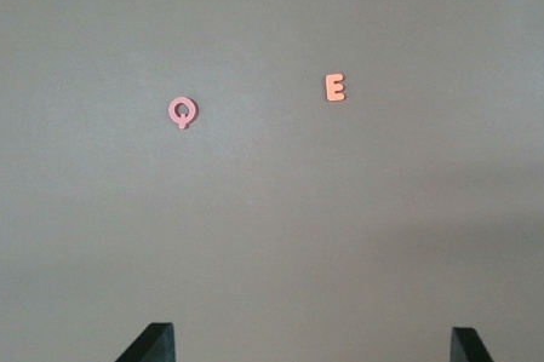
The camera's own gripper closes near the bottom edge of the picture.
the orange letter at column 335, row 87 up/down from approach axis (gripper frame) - up: 0.129 m
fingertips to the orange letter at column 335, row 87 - 0.444 m
